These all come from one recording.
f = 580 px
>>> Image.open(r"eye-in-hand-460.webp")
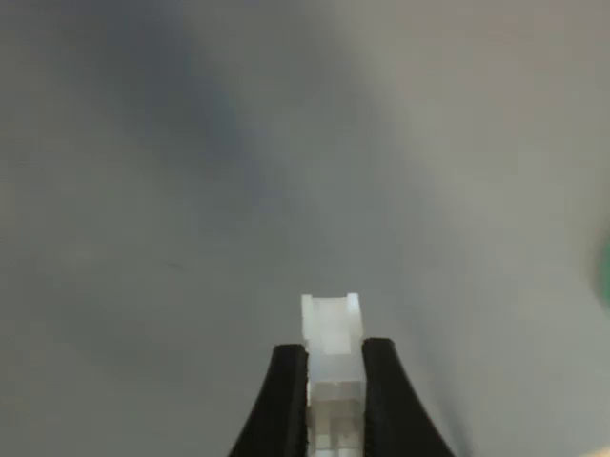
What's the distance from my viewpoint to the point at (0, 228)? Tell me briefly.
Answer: The point at (0, 228) lies at roughly 15.9 centimetres from the camera.
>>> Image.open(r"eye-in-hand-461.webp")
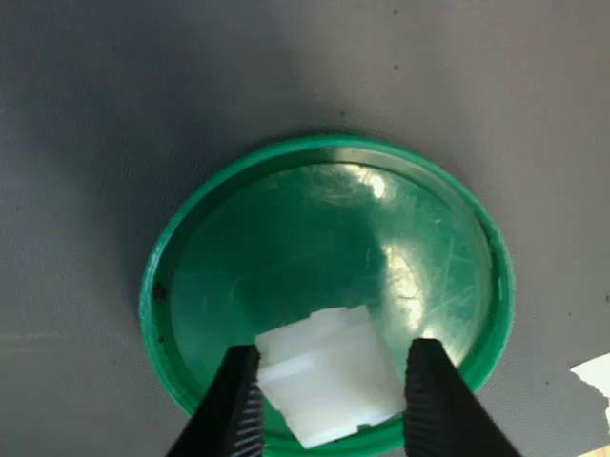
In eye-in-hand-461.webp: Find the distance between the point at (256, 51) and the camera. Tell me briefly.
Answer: The estimated depth of the point at (256, 51) from the camera is 11.6 centimetres.
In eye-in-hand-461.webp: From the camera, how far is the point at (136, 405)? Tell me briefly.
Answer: Relative to the camera, the point at (136, 405) sits at a depth of 14.3 centimetres.
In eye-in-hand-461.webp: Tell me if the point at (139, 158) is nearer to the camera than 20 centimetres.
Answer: yes
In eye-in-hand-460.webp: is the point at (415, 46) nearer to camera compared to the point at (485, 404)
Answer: yes
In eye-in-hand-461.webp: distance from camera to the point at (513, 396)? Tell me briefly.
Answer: The depth of the point at (513, 396) is 16.3 centimetres.
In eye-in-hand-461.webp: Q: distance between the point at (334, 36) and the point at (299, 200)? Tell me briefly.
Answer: The distance from the point at (334, 36) to the point at (299, 200) is 3.6 centimetres.
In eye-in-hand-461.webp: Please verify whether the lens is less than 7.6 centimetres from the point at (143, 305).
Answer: no
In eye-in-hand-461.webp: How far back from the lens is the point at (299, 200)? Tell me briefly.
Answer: The depth of the point at (299, 200) is 13.0 centimetres.
